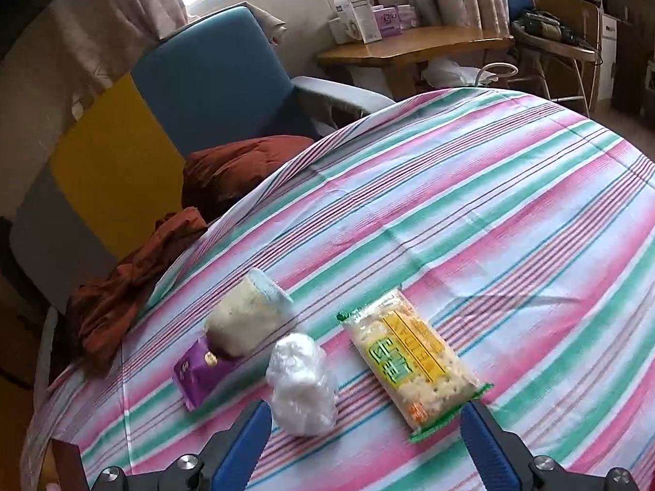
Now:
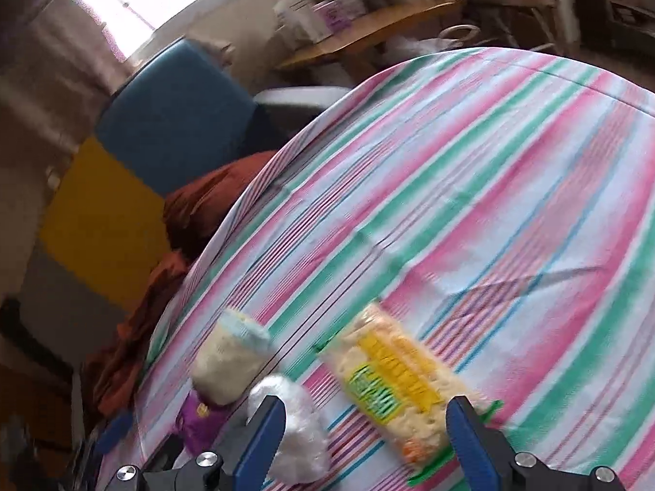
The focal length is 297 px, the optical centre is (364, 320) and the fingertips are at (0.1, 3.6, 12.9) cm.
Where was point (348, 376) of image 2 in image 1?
[369, 344]
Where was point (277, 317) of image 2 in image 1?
[300, 285]
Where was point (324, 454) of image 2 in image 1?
[333, 410]
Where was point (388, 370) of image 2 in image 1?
[405, 343]
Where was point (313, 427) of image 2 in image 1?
[329, 382]
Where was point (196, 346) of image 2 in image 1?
[205, 300]
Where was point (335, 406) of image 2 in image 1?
[348, 369]
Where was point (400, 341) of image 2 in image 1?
[417, 323]
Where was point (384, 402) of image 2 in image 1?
[398, 369]
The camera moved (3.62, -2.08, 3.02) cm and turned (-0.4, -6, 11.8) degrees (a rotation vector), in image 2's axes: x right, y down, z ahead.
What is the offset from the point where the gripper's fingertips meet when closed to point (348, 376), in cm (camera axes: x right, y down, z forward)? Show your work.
Same point in image 1: (369, 344)
Lens distortion: small
Without the rotation = (369, 344) rotated by (0.4, 6, -11.8) degrees = (405, 337)
Disparity in x = 405 − 348 = 57 px
Pixels from centre = 405 − 364 = 41 px
Depth = (focal length × move right − pixels from centre × move ahead) / disparity = (297 × 3.62 − 41 × 3.02) / 57 = (1075.14 − 123.82) / 57 = 951.32 / 57 = 16.7 cm
Right of the camera = (x − centre x) × depth / focal length = (348 − 364) × 16.7 / 297 = -0.9 cm
Down from the camera = (y − centre y) × depth / focal length = (376 − 320) × 16.7 / 297 = 3.1 cm
From the fingertips = (right, down, depth) − fingertips = (-0.9, 3.1, 16.7) − (0.1, 3.6, 12.9) = (-1.0, -0.5, 3.8) cm
Would closing now pinch that exact spot? no
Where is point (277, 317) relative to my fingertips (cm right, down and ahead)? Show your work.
Same point in image 1: (300, 285)
Lens distortion: small
Without the rotation = (300, 285) rotated by (0.4, 6, -11.8) degrees = (326, 294)
Disparity in x = 326 − 277 = 49 px
Pixels from centre = 326 − 364 = -38 px
Depth = (focal length × move right − pixels from centre × move ahead) / disparity = (297 × 3.62 − (-38) × 3.02) / 49 = (1075.14 − (-114.76)) / 49 = 1189.9 / 49 = 24.3 cm
Right of the camera ≈ -7.3 cm
Down from the camera ≈ -0.3 cm
From the fingertips = (right, down, depth) − fingertips = (-7.3, -0.3, 24.3) − (0.1, 3.6, 12.9) = (-7.4, -3.9, 11.4) cm
Would closing now pinch that exact spot? no
